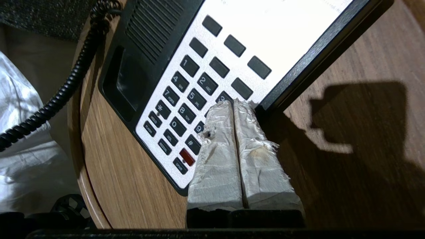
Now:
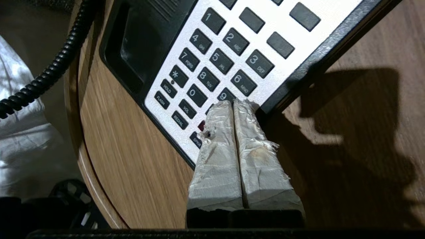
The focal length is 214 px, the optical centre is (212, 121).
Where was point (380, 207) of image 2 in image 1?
[341, 227]
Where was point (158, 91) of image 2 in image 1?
[146, 121]
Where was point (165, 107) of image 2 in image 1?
[152, 135]
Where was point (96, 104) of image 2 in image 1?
[95, 127]
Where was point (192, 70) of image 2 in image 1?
[173, 105]
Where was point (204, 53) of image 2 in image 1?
[182, 91]
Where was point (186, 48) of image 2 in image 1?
[168, 86]
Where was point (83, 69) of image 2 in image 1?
[85, 96]
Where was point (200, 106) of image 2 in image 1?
[180, 135]
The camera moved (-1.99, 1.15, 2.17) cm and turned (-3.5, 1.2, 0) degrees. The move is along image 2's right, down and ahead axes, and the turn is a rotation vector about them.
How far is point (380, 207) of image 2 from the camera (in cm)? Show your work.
In image 1: (341, 227)
Lens distortion: small
Without the rotation = (341, 227) rotated by (3.5, -1.2, 0) degrees = (332, 210)
Shift in x = 332 - 380 = -48 px
Pixels from centre = 332 - 212 = 120 px
Depth = (focal length * move right - pixels from centre * move ahead) / shift = (214 * (-1.99) - 120 * 2.17) / (-48) = (-425.86 - 260.4) / (-48) = -686.26 / (-48) = 14.3 cm
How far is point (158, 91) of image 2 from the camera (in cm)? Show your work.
In image 1: (146, 121)
Lens distortion: small
Without the rotation = (146, 121) rotated by (3.5, -1.2, 0) degrees = (141, 108)
Shift in x = 141 - 158 = -17 px
Pixels from centre = 141 - 212 = -71 px
Depth = (focal length * move right - pixels from centre * move ahead) / shift = (214 * (-1.99) - (-71) * 2.17) / (-17) = (-425.86 - (-154.07)) / (-17) = -271.79 / (-17) = 16.0 cm
